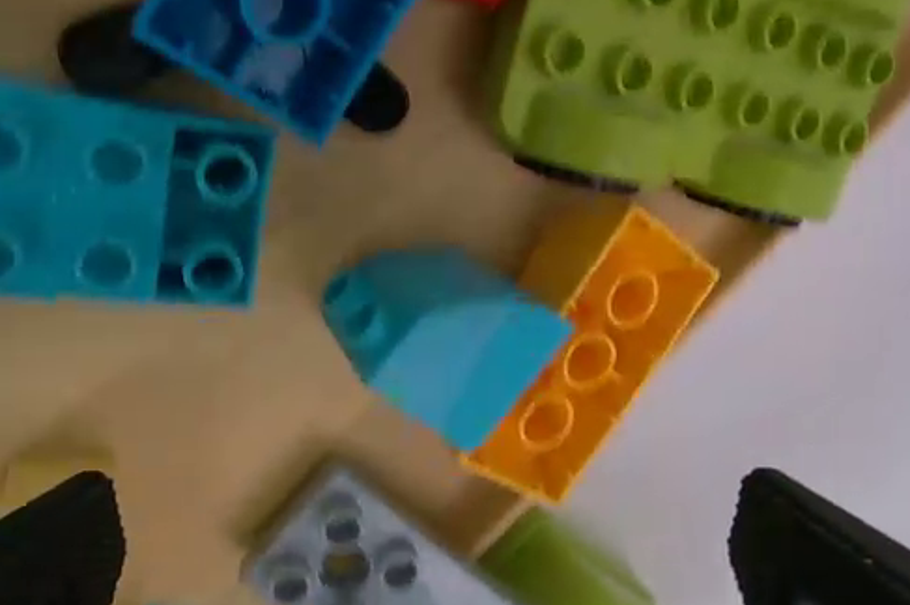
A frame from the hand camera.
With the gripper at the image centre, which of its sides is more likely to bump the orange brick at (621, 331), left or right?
Right
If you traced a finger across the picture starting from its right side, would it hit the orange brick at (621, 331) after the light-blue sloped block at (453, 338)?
No
